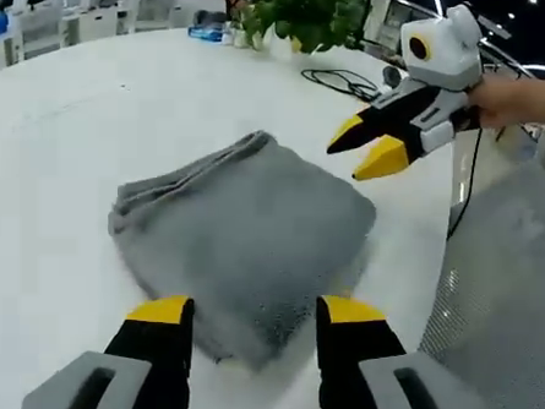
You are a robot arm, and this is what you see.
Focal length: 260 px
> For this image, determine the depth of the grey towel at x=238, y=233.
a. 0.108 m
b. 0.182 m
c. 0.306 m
b. 0.182 m
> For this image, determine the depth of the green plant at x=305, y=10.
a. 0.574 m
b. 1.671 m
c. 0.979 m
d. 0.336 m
a. 0.574 m
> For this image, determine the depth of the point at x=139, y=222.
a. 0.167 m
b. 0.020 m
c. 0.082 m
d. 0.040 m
a. 0.167 m
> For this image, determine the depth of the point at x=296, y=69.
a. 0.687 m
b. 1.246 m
a. 0.687 m
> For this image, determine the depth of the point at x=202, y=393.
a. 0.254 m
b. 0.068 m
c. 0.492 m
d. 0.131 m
d. 0.131 m
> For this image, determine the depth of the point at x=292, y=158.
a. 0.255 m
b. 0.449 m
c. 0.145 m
a. 0.255 m
